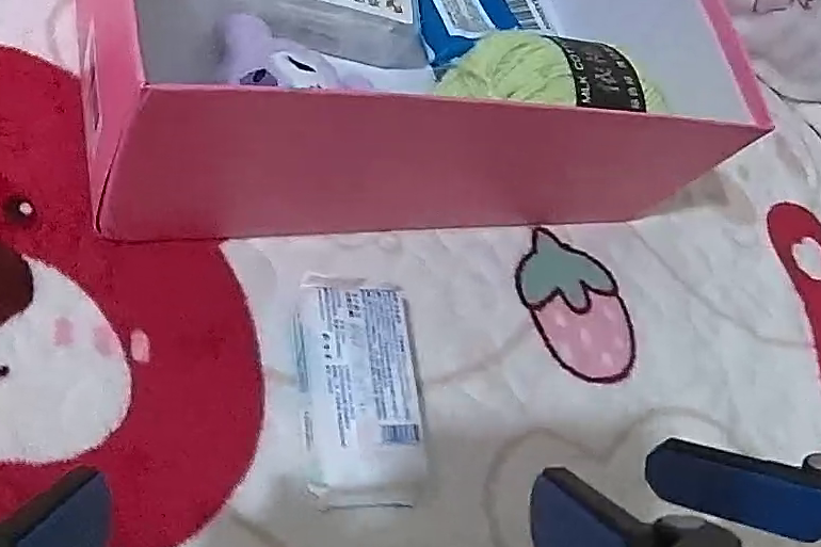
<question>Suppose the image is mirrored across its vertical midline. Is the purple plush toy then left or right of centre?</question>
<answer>right</answer>
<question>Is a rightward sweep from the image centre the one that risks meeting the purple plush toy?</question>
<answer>no</answer>
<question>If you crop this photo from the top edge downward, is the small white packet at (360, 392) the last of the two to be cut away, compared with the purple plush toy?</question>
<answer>yes</answer>
